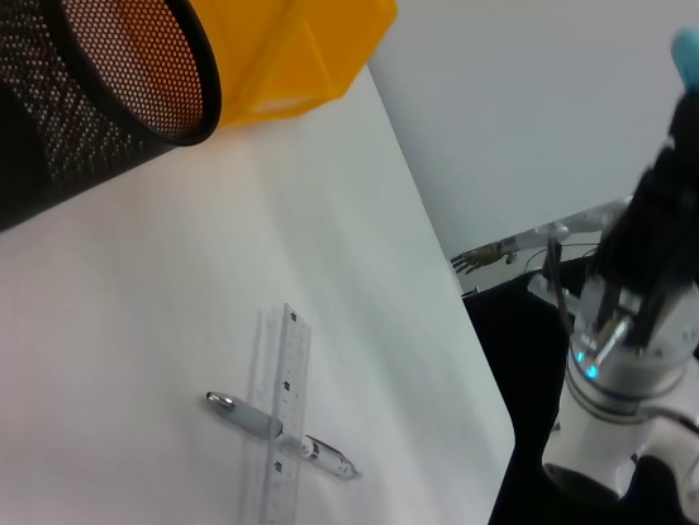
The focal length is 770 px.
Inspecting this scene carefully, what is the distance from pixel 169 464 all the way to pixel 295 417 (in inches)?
4.03

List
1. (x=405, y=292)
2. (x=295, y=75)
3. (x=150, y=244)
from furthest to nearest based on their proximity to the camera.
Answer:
(x=405, y=292), (x=295, y=75), (x=150, y=244)

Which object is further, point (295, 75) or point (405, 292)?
point (405, 292)

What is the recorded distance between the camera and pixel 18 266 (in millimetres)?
318

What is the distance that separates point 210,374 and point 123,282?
0.070 metres

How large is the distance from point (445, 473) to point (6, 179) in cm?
45.2

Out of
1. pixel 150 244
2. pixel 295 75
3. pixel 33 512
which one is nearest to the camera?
pixel 33 512

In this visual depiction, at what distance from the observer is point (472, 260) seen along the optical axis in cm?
243.6

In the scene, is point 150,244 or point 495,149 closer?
point 150,244

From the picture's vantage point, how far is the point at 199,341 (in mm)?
405

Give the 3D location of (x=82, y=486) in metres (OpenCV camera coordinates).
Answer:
(-0.106, 0.089, 0.310)

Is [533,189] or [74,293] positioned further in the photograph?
[533,189]

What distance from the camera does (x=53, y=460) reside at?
0.302 metres

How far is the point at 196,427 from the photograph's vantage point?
14.98 inches

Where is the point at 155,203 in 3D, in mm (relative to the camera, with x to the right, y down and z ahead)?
(-103, -31, 412)

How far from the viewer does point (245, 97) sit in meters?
0.416

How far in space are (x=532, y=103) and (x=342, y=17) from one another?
0.329m

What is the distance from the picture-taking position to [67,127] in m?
0.255

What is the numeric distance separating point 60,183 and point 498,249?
7.177 feet

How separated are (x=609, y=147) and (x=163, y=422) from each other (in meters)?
0.569

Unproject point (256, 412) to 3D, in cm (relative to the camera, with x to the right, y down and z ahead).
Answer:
(-5.0, 8.0, 41.3)

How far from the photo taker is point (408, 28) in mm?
795

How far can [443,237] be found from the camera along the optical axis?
2.810 ft
